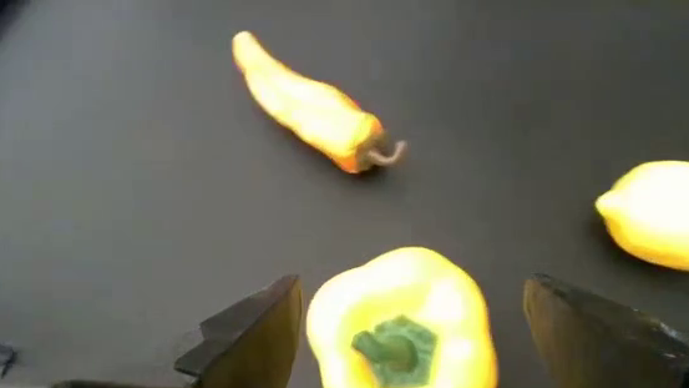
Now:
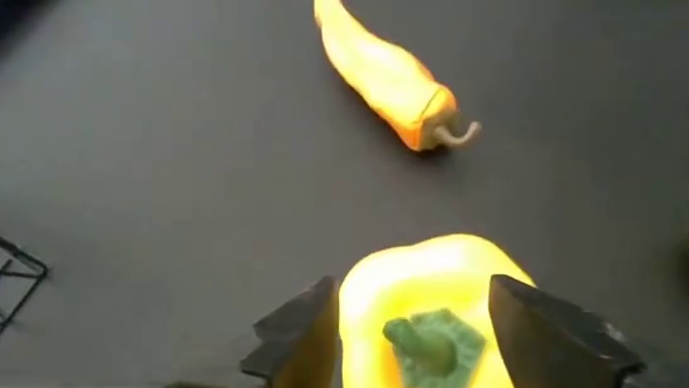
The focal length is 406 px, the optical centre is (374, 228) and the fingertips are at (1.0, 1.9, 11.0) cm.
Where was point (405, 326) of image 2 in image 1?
[368, 337]
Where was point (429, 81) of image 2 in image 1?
[355, 111]
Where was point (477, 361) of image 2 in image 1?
[434, 353]
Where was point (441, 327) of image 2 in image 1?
[399, 331]
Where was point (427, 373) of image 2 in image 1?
[395, 372]
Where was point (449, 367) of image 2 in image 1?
[412, 363]
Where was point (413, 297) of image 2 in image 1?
[371, 311]
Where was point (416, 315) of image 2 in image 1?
[377, 325]
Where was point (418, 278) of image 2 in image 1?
[374, 294]
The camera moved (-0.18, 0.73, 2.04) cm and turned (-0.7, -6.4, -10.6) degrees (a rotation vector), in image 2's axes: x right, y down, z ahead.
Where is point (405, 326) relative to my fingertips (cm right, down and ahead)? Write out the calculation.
Same point in image 1: (368, 337)
Lens distortion: small
Without the rotation = (368, 337) rotated by (0.7, 6.4, 10.6) degrees = (394, 333)
Disparity in x = 394 - 405 = -11 px
Pixels from centre = 394 - 374 = 20 px
Depth = (focal length * move right - pixels from centre * move ahead) / disparity = (406 * (-0.18) - 20 * 2.04) / (-11) = (-73.08 - 40.8) / (-11) = -113.88 / (-11) = 10.4 cm
Right of the camera = (x - centre x) * depth / focal length = (405 - 374) * 10.4 / 406 = 0.8 cm
Down from the camera = (y - centre y) * depth / focal length = (326 - 228) * 10.4 / 406 = 2.5 cm
Offset = (right, down, depth) - fingertips = (0.8, 2.5, 10.4) - (1.0, 1.9, 11.0) = (-0.2, 0.6, -0.6) cm
Between the fingers? yes
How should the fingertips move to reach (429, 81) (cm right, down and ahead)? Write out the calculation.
Same point in image 1: (355, 111)
Lens distortion: small
Without the rotation = (355, 111) rotated by (0.7, 6.4, 10.6) degrees = (423, 108)
Disparity in y = 108 - 81 = 27 px
Pixels from centre = 108 - 228 = -120 px
Depth = (focal length * move down - pixels from centre * move ahead) / disparity = (406 * 0.73 - (-120) * 2.04) / 27 = (296.38 - (-244.8)) / 27 = 541.18 / 27 = 20.0 cm
Right of the camera = (x - centre x) * depth / focal length = (429 - 374) * 20.0 / 406 = 2.7 cm
Down from the camera = (y - centre y) * depth / focal length = (81 - 228) * 20.0 / 406 = -7.2 cm
Offset = (right, down, depth) - fingertips = (2.7, -7.2, 20.0) - (1.0, 1.9, 11.0) = (1.7, -9.1, 9.0) cm
Between the fingers? no
